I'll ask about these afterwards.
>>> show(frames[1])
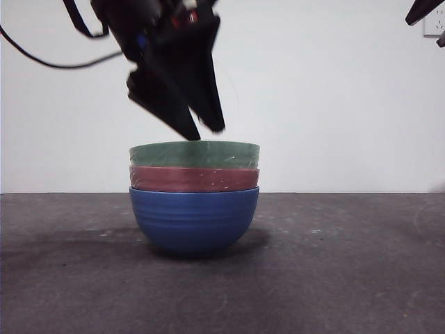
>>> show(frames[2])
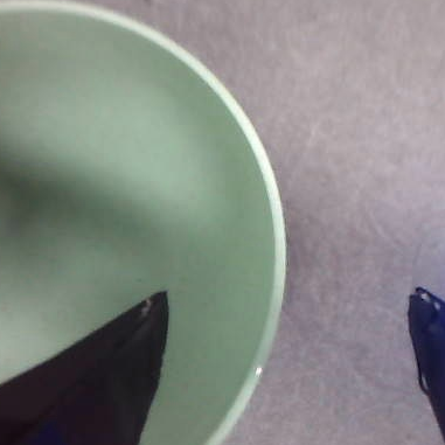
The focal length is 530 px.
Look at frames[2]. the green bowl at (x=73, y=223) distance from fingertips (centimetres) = 14
